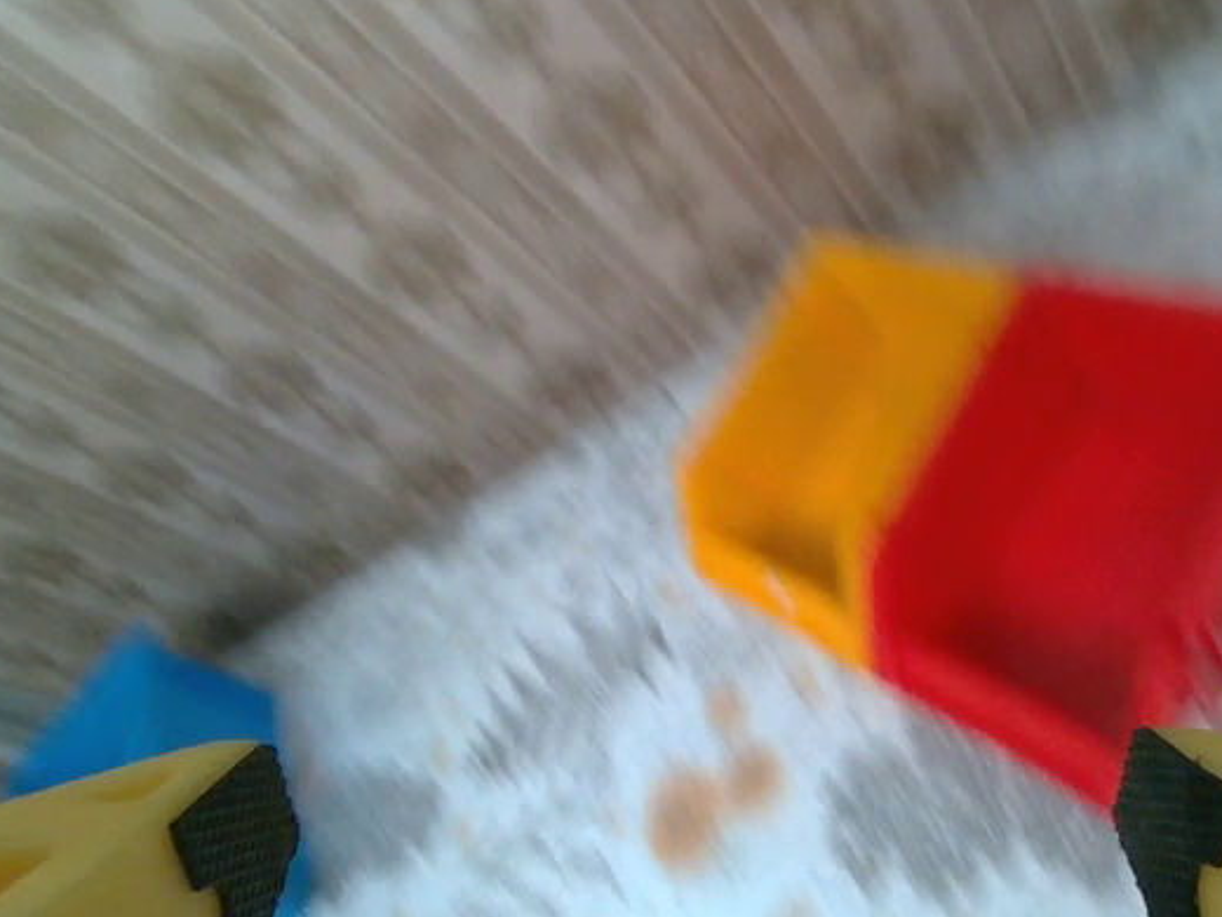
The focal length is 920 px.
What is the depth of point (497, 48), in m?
0.468
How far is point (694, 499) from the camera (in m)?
0.456
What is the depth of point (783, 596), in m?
0.425
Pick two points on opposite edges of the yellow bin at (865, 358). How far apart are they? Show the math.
Actual span ≈ 18.0 cm
Edges: (757, 606), (899, 252)
Span in pixels = √((899 - 757)² + (606 - 252)²) = 381 px
